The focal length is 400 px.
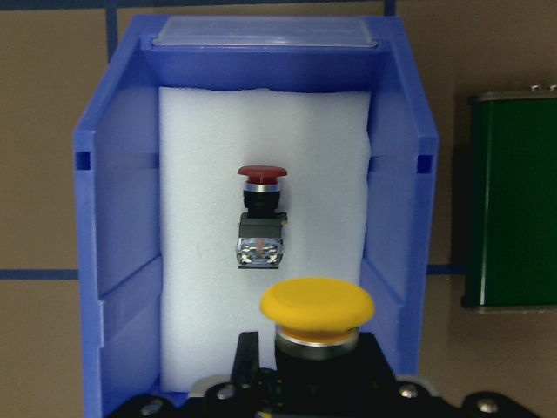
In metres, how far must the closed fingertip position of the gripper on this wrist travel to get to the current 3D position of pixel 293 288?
0.027

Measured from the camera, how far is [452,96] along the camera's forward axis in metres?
0.345

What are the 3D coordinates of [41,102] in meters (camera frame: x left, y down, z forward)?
(0.210, -0.092, 0.349)

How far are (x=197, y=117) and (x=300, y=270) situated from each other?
153 millimetres

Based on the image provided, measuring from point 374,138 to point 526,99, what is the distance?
0.107 metres

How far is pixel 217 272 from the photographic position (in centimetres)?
34.1

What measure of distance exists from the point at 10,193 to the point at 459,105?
403 mm

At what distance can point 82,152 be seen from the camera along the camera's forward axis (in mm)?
234

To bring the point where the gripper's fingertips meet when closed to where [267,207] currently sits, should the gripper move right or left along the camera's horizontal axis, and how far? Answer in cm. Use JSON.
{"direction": "left", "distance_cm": 2.3}

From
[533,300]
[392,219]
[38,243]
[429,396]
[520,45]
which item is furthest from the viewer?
[38,243]

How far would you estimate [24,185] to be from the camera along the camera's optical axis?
0.359 metres

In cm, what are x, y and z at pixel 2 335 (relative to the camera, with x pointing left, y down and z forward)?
(26.5, 12.0, 37.8)

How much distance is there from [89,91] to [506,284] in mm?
371

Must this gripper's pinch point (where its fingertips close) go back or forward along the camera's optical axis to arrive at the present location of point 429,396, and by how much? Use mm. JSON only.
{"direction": "back", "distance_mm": 50}

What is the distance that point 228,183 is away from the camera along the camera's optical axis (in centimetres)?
33.8

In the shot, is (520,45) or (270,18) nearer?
(270,18)

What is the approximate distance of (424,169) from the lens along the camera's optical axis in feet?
0.751

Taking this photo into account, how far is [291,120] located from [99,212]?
16.4cm

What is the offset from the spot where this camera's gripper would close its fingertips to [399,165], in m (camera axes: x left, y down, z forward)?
(-0.062, -0.086, 0.096)

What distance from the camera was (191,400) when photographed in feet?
0.376

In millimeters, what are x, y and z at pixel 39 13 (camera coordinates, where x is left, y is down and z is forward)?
(205, -164, 338)

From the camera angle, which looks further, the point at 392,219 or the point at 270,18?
the point at 270,18

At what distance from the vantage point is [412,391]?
0.111 meters

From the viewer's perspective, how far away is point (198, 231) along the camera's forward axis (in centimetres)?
33.9

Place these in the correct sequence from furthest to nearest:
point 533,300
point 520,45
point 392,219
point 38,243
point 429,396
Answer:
point 38,243, point 520,45, point 533,300, point 392,219, point 429,396

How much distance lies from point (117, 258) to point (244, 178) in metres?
0.118

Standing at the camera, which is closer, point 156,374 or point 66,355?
point 156,374
